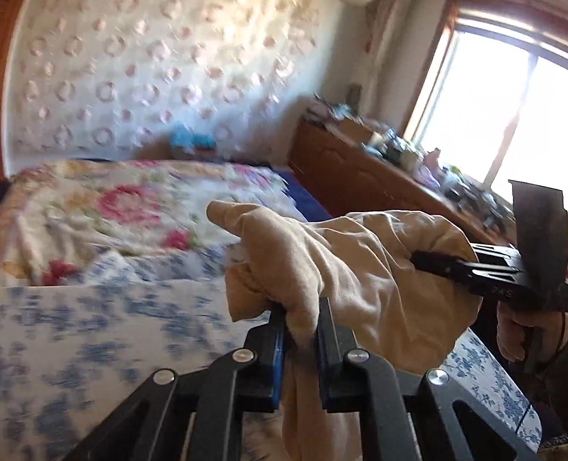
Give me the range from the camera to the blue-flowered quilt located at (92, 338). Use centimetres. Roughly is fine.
~19 centimeters

